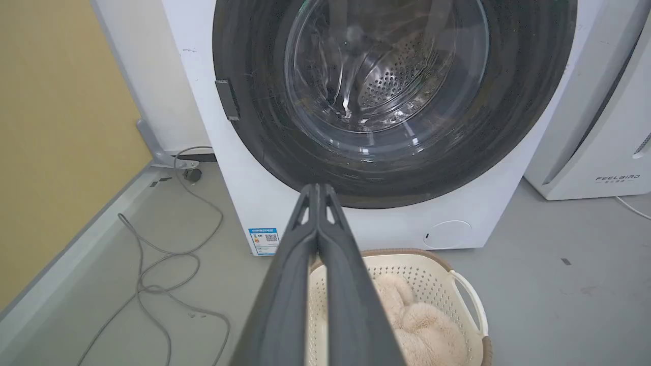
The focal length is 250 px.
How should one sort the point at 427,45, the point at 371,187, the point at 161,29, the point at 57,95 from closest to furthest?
the point at 427,45 < the point at 371,187 < the point at 57,95 < the point at 161,29

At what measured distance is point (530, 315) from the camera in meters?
0.519

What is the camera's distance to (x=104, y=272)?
0.699 m

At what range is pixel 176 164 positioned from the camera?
3.471 ft

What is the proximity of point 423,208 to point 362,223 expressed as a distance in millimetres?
137

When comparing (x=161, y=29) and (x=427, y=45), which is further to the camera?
(x=161, y=29)

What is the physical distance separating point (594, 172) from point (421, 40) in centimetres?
72.4

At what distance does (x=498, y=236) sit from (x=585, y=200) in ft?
1.216

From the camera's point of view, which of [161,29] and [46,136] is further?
[161,29]

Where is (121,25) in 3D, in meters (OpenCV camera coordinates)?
(-0.663, -0.501, 0.786)

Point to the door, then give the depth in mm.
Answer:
(391,96), 446 mm

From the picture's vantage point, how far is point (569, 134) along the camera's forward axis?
2.179ft

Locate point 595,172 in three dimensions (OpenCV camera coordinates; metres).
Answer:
(0.794, -0.012, 0.675)

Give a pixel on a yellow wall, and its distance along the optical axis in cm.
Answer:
(51,127), 64.1 cm

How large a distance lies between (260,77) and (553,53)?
1.336 feet

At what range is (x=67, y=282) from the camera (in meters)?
0.679

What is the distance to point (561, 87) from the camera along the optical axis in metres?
0.377

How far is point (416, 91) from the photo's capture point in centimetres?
43.8

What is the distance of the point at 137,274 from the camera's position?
68.6 cm
